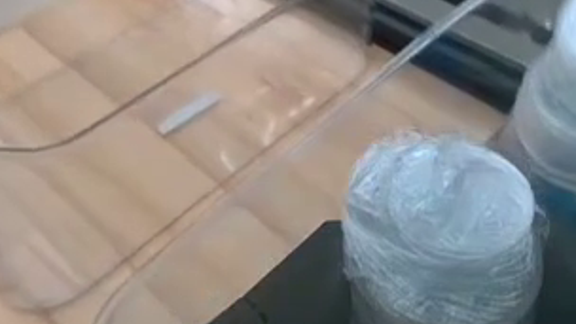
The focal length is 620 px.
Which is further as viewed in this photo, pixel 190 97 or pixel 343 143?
pixel 190 97

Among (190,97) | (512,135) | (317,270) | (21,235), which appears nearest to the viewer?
(317,270)

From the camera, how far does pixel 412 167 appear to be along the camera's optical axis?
90mm

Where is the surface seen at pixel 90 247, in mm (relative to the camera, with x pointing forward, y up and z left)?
(303, -39, 90)

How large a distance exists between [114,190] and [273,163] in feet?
0.263

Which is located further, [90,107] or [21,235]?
[90,107]

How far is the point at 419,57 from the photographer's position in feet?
1.132

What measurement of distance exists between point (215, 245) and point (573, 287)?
0.229m

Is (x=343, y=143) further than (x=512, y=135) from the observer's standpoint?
Yes

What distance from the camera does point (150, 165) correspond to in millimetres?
331

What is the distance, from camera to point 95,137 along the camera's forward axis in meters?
0.350

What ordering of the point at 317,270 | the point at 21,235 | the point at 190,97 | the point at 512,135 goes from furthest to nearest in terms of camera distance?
1. the point at 190,97
2. the point at 21,235
3. the point at 512,135
4. the point at 317,270

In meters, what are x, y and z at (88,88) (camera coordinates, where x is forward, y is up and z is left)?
(0.377, 0.044, 0.115)

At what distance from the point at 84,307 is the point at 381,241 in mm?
226

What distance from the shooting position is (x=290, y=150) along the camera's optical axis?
0.322m

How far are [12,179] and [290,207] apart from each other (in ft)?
0.487

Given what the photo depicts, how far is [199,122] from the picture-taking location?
346 millimetres

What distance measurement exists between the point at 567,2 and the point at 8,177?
0.997 feet

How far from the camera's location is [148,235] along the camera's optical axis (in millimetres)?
302

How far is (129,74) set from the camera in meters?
0.380

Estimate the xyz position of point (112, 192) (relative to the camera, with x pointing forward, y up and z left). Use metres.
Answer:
(0.323, -0.015, 0.086)

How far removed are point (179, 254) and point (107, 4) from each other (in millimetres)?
216

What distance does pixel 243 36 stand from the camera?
38.9 centimetres
